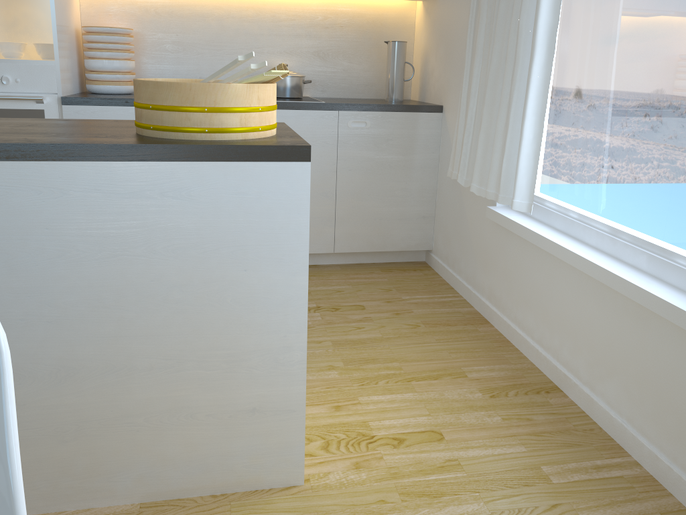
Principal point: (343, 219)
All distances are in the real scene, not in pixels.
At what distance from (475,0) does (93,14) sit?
7.05 ft

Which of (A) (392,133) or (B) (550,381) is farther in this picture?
(A) (392,133)

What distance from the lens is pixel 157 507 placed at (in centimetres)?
156

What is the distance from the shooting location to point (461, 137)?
291cm

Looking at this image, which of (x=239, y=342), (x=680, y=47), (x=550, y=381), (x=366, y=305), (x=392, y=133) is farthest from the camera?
(x=392, y=133)

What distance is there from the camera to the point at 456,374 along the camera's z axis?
2297 millimetres

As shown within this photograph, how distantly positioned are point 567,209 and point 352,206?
53.4 inches

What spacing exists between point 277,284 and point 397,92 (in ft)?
7.78

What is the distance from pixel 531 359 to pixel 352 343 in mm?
737

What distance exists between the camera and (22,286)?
137cm

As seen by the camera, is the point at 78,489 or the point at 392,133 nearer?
the point at 78,489

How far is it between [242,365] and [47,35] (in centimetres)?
272

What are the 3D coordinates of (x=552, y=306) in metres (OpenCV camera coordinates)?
(0.80, 0.33, 2.28)

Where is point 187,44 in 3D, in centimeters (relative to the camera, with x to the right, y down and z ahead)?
(-93, -105, 354)

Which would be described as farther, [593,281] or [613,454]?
[593,281]

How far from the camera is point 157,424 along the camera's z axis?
1.52 meters

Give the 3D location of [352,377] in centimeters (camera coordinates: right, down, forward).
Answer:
(3, 60, 224)

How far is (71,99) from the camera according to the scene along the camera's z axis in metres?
2.94

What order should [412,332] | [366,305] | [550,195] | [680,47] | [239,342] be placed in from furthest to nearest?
[366,305], [412,332], [550,195], [680,47], [239,342]

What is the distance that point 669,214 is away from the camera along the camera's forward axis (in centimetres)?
180

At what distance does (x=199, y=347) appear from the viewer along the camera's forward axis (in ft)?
4.91

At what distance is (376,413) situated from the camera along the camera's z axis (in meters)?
2.02

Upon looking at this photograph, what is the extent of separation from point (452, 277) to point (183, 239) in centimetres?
207
